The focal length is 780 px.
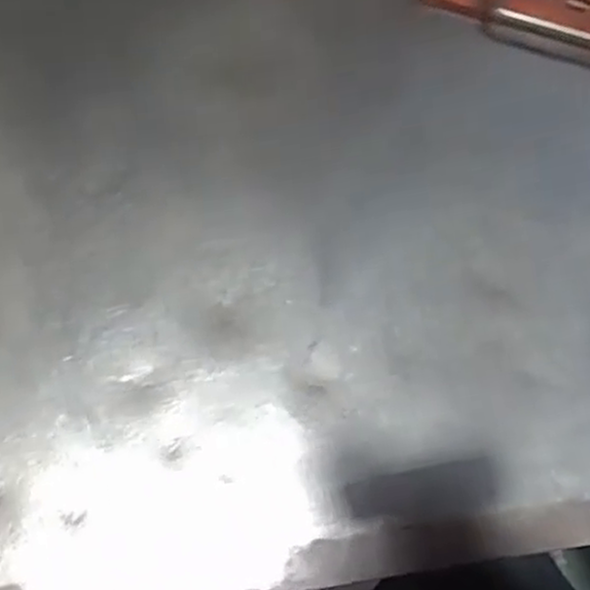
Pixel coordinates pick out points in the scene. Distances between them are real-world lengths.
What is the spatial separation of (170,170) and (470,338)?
24.8cm

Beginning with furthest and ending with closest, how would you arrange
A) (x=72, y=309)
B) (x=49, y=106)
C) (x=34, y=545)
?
(x=49, y=106), (x=72, y=309), (x=34, y=545)

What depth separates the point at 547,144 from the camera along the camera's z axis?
1.937ft

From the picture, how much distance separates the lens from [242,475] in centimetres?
50.3

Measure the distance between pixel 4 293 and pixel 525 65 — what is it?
0.42 meters

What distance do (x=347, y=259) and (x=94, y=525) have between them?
0.24m

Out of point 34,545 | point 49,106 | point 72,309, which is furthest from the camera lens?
point 49,106

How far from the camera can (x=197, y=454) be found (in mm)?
508

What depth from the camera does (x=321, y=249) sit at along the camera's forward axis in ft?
1.79

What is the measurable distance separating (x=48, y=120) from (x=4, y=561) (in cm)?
31.8

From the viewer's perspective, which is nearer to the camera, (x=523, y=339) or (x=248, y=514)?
(x=248, y=514)

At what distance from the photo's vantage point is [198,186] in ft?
1.90

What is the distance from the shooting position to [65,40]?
65.3 centimetres

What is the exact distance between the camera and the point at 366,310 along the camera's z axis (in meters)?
0.53

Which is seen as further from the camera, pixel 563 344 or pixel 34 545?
pixel 563 344

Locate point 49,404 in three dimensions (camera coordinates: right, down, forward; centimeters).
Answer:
(-16.2, 7.2, 50.8)

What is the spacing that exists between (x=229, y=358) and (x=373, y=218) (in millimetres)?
140

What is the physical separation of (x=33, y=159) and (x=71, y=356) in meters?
0.16

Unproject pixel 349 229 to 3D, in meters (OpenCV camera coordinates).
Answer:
(0.037, -0.046, 0.548)

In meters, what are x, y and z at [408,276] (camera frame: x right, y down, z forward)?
(0.077, -0.013, 0.540)

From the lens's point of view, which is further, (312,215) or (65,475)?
(312,215)

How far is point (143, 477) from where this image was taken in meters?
0.50

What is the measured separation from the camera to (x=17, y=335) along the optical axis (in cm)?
52.3
